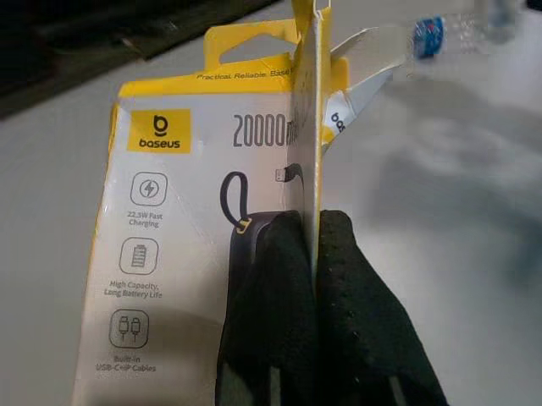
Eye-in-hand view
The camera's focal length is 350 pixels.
[request] Depth estimate for the yellow box at [196, 212], please. (Unit: inches)
[reply] Roughly 4.6 inches from the viewpoint.
[request] Find the distance between pixel [339, 309] and the camera. (Unit: inches)
[reply] About 2.4 inches.
[request] what is distance between the yellow box at [196, 212] and pixel [119, 261]
(Unit: inches)
[reply] It's about 1.1 inches.
